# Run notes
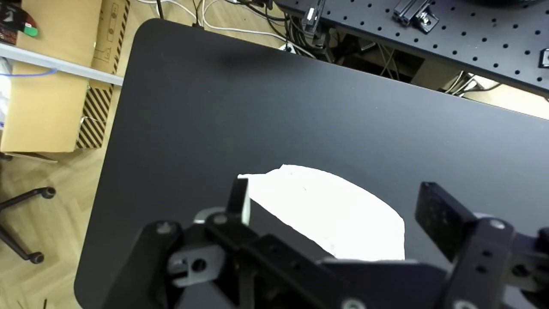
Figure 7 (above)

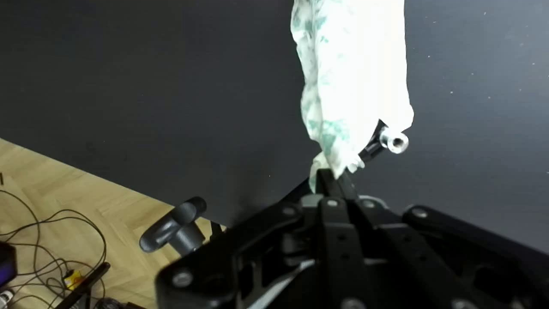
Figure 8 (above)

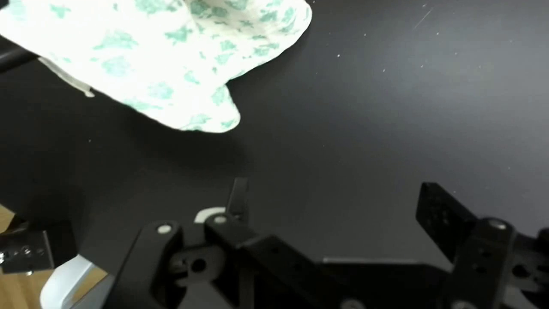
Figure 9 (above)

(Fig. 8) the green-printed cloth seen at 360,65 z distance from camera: 15.9 cm
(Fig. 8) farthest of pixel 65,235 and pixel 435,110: Pixel 65,235
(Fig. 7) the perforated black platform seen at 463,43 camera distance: 48.0 cm
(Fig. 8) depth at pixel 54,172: 163.6 cm
